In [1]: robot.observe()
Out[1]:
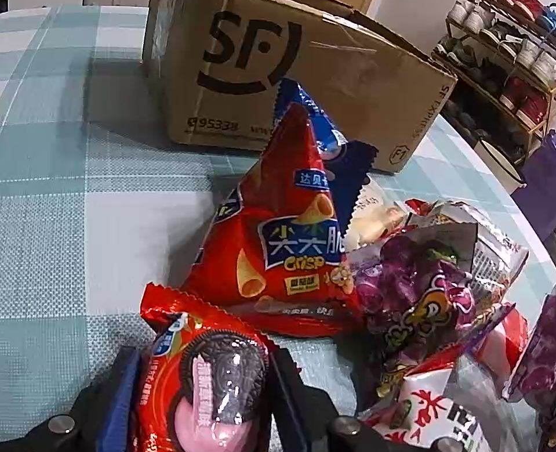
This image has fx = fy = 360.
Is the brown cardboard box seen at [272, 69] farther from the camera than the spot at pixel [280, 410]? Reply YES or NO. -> YES
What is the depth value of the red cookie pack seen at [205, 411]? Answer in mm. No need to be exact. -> 89 millimeters
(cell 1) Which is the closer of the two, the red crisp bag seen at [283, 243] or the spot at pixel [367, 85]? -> the red crisp bag seen at [283, 243]
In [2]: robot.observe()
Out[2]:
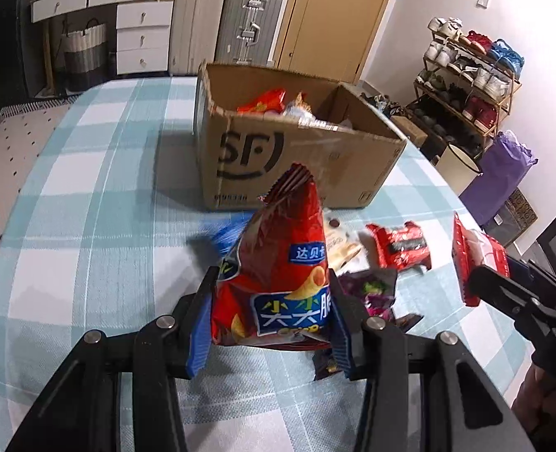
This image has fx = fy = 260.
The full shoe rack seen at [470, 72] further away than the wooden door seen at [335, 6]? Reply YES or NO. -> NO
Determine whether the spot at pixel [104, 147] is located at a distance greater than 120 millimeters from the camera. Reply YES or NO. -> YES
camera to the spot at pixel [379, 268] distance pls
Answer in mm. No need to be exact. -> 179 millimeters
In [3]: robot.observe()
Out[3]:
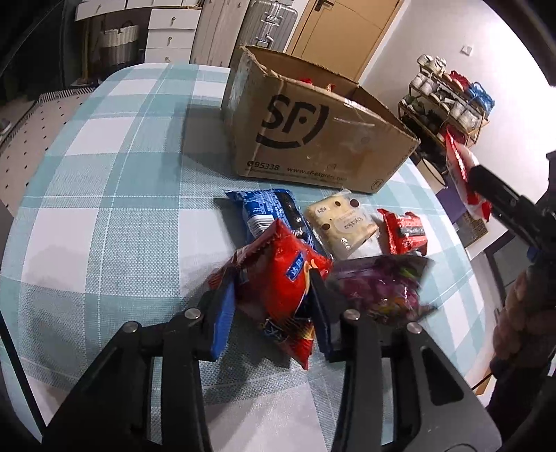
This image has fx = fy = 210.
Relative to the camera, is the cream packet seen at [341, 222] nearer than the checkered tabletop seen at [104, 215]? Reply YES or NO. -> NO
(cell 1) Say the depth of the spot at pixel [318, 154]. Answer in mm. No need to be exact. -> 134 millimeters
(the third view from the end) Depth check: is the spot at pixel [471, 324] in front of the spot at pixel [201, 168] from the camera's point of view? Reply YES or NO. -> YES
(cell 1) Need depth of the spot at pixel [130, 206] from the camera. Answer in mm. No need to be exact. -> 172 millimeters
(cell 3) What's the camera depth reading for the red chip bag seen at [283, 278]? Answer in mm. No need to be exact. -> 99 millimeters
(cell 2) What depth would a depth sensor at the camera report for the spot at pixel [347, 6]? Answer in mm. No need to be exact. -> 1559 millimeters
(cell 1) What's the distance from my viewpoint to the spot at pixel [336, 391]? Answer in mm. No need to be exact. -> 146 millimeters
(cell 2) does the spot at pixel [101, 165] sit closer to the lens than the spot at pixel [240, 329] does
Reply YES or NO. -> NO
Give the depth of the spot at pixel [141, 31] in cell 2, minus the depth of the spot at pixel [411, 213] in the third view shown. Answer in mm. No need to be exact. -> 754 millimeters
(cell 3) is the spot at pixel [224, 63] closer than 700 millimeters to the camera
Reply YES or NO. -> NO
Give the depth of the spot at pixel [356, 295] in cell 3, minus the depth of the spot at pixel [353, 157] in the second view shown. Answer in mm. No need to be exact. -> -80 millimeters
